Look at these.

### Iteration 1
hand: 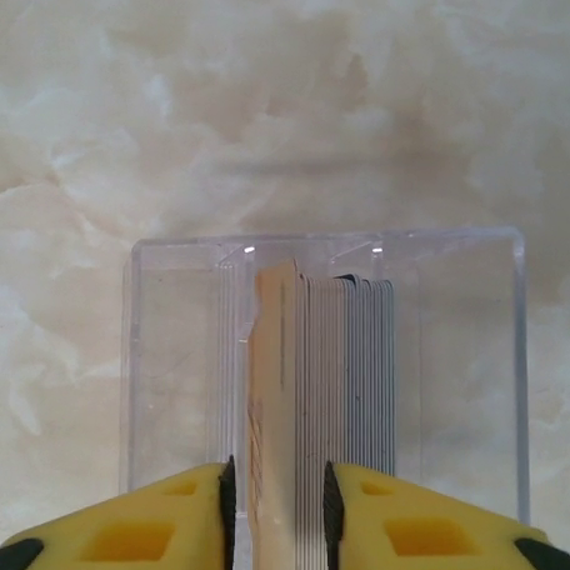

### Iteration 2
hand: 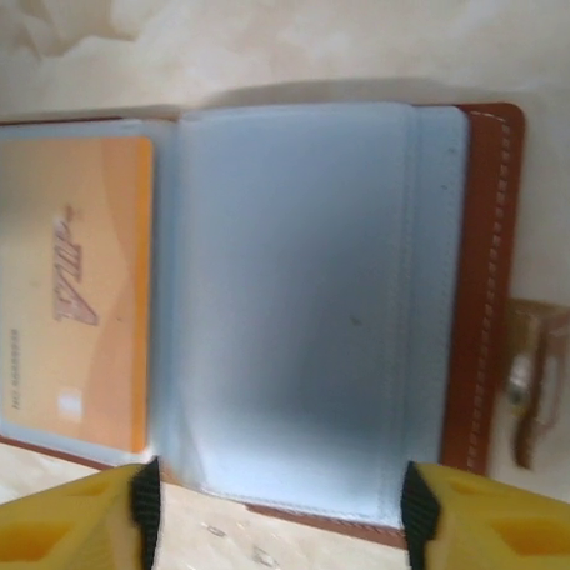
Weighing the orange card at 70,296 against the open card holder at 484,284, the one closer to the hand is the open card holder.
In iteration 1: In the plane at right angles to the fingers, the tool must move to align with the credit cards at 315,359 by 1 cm to the right and 1 cm up.
